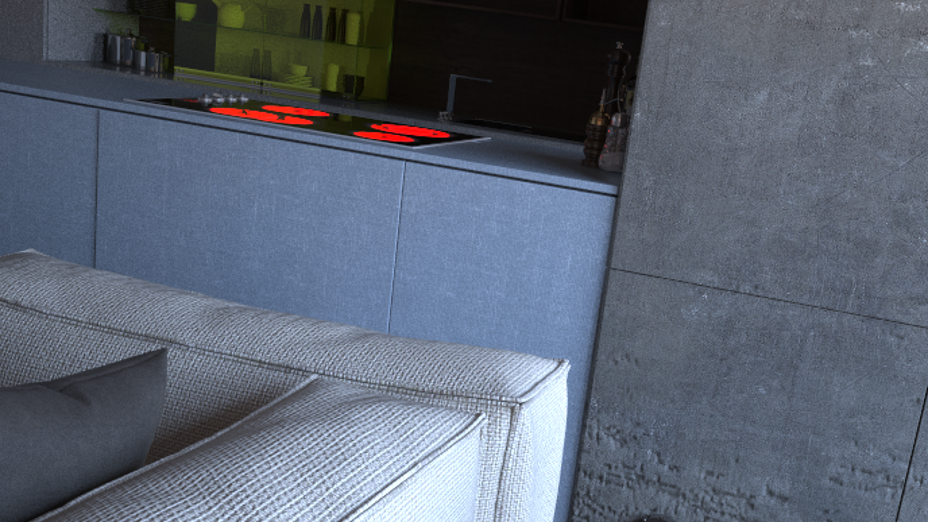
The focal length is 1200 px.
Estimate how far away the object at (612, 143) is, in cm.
270.8
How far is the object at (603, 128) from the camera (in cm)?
274.8
